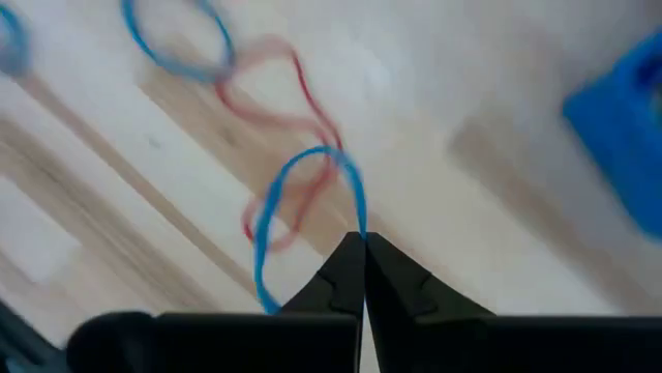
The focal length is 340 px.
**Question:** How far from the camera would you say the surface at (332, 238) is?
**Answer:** 189 millimeters

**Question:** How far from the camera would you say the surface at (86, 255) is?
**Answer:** 189 millimeters

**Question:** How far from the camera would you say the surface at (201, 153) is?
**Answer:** 187 millimeters

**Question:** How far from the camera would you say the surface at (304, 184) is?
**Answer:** 188 millimeters

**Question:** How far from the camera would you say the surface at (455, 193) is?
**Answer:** 188 millimeters

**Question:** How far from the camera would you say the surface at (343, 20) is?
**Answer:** 185 millimeters

